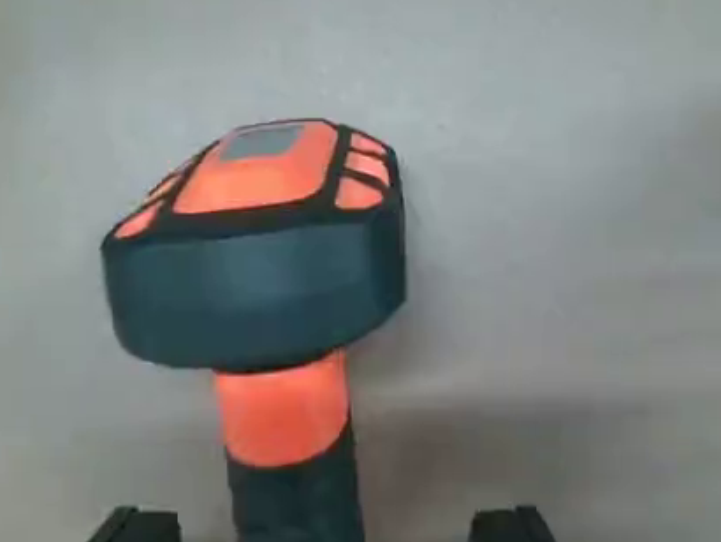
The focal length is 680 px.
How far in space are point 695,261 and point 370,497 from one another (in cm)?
13.3

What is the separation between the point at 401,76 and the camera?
0.744 feet

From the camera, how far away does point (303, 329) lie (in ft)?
0.44

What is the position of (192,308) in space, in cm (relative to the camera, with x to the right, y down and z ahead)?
(-3.3, 0.8, 13.4)

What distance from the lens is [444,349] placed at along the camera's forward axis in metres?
0.22

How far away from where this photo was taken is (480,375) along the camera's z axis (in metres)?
0.22

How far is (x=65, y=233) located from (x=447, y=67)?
0.452 feet

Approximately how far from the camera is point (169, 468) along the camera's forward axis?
226mm

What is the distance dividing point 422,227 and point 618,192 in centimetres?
6.5

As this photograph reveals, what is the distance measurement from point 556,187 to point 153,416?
15.4cm

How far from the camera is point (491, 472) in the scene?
0.22 m

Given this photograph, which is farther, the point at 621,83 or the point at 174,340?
the point at 621,83

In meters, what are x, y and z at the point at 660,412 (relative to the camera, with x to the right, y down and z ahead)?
(0.100, 0.047, 0.221)

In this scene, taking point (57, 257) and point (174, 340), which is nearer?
point (174, 340)

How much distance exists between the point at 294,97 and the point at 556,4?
0.298 ft

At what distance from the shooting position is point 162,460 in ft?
0.74

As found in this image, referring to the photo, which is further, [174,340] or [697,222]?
[697,222]

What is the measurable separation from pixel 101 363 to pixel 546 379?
0.488 ft

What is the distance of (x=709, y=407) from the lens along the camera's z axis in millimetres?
220

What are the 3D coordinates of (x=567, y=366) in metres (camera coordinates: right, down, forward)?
(0.068, 0.032, 0.222)

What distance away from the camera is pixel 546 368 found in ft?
0.73
